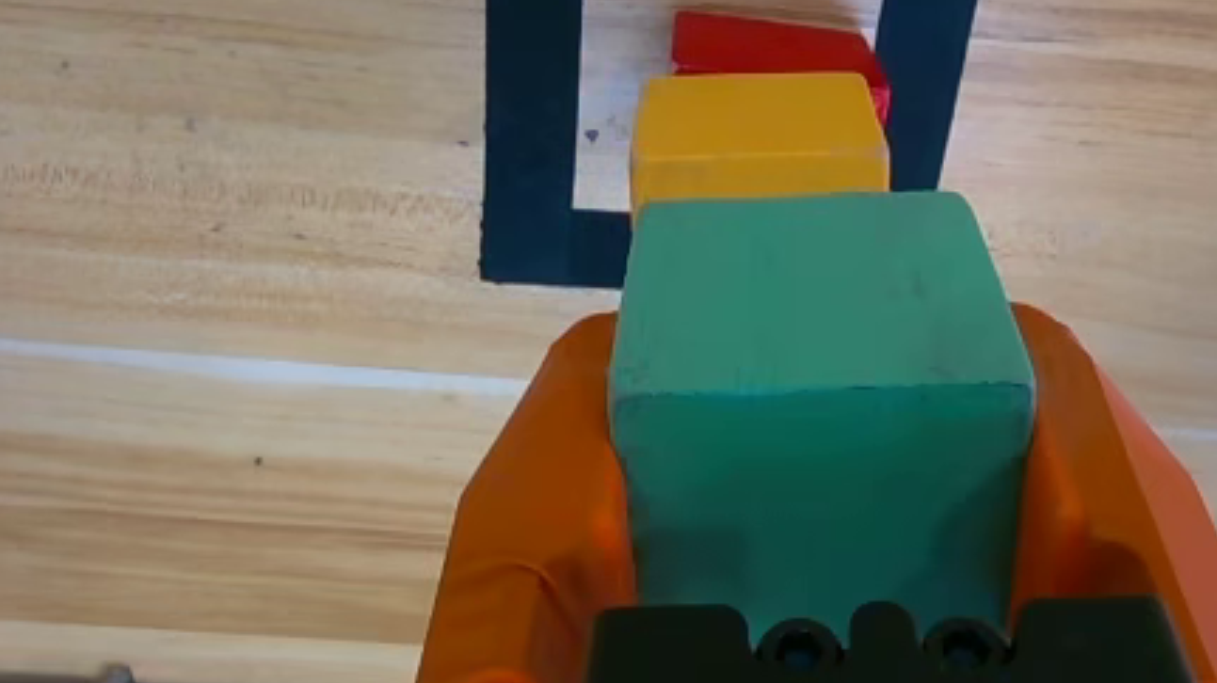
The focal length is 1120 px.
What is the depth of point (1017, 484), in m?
0.113
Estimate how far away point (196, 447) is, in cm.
27.8
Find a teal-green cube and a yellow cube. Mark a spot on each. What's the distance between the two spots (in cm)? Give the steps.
Teal-green cube: at (817, 376), depth ≈ 10.9 cm
Yellow cube: at (712, 134), depth ≈ 16.5 cm
Gap in the image plane ≈ 3.3 cm
Depth gap = 16.5 - 10.9 = 5.6 cm
Straight-line distance = √(gap in the image plane² + depth gap²) = √(3.3² + 5.6²) = 6.5 cm
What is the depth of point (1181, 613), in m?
0.089
